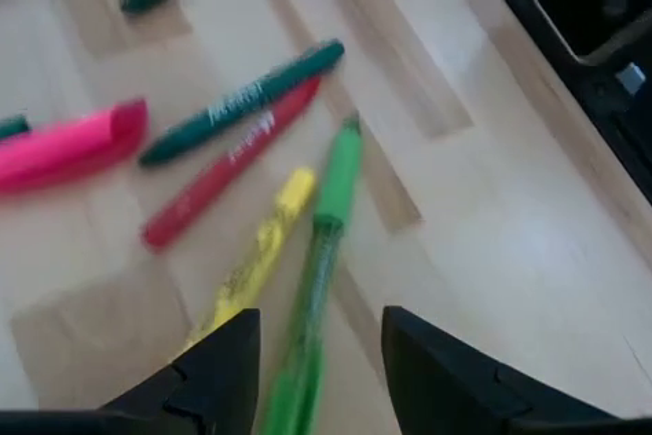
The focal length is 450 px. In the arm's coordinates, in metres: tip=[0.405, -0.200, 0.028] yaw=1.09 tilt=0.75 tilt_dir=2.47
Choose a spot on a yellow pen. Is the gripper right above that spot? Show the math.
Yellow pen: at (255, 255)
Where the gripper would land: (303, 347)
Offset right in the image ≈ -0.015 m
Offset up in the image ≈ 0.027 m
Image right, in the arm's axes = (cos(yaw), sin(yaw)) = (cos(1.09), sin(1.09)) = (0.462, 0.887)
Image up, in the arm's axes = (-sin(yaw), cos(yaw)) = (-0.887, 0.462)
Move = offset right * image right + offset up * image up = -0.015 * (0.462, 0.887) + 0.027 * (-0.887, 0.462) = (-0.031, -0.001) m
New position = tip + move = (0.405, -0.200) + (-0.031, -0.001) = (0.374, -0.201) m
Distance to move = sqrt((-0.031)^2 + (-0.001)^2) = 0.031 m
Lined up (within 0.02 m)? 0.031 >= 0.02, so no
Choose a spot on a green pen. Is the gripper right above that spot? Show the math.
Green pen: at (315, 269)
Where the gripper would land: (303, 347)
Offset right in the image ≈ 0.005 m
Offset up in the image ≈ 0.024 m
Image right, in the arm's axes = (cos(yaw), sin(yaw)) = (cos(1.09), sin(1.09)) = (0.462, 0.887)
Image up, in the arm's axes = (-sin(yaw), cos(yaw)) = (-0.887, 0.462)
Move = offset right * image right + offset up * image up = 0.005 * (0.462, 0.887) + 0.024 * (-0.887, 0.462) = (-0.019, 0.016) m
New position = tip + move = (0.405, -0.200) + (-0.019, 0.016) = (0.386, -0.184) m
Distance to move = sqrt((-0.019)^2 + 0.016^2) = 0.025 m
Lined up (within 0.02 m)? 0.025 >= 0.02, so no
